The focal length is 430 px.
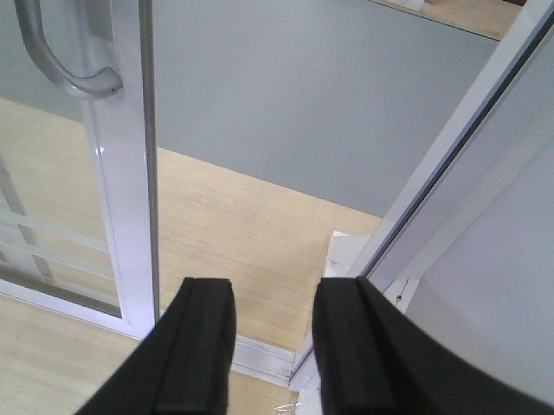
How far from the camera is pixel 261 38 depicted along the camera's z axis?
1932mm

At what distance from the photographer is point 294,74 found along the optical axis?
5.926 ft

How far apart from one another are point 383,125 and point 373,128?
47mm

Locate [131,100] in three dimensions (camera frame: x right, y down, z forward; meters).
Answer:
(-0.162, -0.101, 0.474)

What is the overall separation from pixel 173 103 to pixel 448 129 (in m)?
1.26

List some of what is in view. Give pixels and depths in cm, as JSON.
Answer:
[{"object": "door stile", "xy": [122, 173], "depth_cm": 59.4}]

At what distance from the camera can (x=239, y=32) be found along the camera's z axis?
6.331 feet

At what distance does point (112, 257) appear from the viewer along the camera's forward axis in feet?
2.41

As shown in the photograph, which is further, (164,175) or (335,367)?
(164,175)

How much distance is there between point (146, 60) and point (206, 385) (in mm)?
410

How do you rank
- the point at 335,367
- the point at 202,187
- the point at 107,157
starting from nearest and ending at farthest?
the point at 335,367 < the point at 107,157 < the point at 202,187

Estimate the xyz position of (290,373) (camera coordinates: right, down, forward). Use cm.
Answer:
(2.5, 41.6, 100.0)

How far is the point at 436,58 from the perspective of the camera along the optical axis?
6.863 feet

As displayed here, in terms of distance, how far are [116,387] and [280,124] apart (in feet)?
5.07

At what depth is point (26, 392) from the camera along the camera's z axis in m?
0.89

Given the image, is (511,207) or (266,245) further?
(266,245)

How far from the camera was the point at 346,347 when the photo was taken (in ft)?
0.29

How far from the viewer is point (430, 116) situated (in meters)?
1.79
